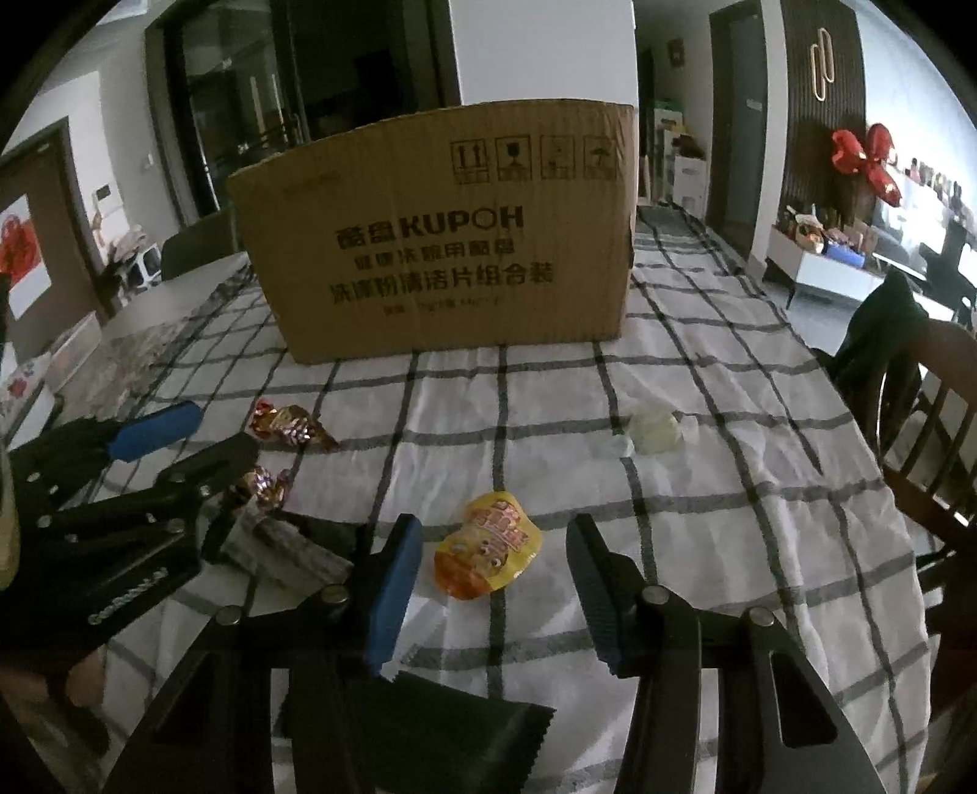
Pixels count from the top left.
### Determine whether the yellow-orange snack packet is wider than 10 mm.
yes

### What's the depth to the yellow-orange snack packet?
That's 133 mm.

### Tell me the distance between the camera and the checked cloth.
Close to 134 mm.

